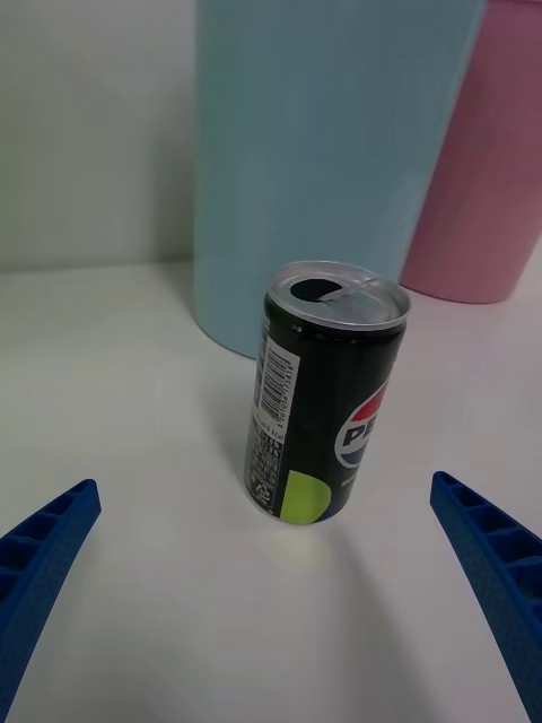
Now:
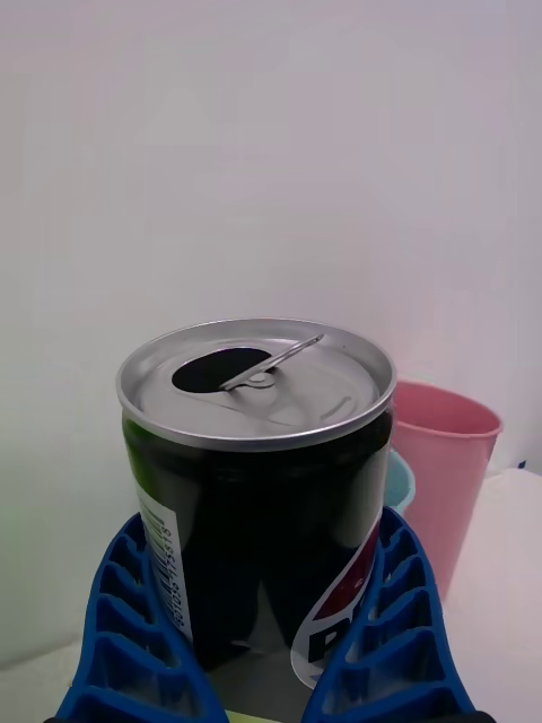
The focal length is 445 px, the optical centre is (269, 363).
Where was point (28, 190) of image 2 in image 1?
out of view
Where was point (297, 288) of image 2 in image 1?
out of view
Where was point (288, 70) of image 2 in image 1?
out of view
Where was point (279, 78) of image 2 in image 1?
out of view
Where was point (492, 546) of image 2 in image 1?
out of view
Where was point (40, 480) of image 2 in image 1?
[36, 21]
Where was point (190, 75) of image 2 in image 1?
out of view
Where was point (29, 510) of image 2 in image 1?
[31, 65]
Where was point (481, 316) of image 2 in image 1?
out of view
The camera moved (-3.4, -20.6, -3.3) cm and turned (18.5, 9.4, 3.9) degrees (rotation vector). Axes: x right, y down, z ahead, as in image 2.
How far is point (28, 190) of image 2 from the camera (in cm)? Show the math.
In image 1: out of view, so can't triangulate
Estimated depth ≈ 29.2 cm
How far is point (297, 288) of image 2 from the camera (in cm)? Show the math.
In image 1: out of view, so can't triangulate
Estimated depth ≈ 43.9 cm
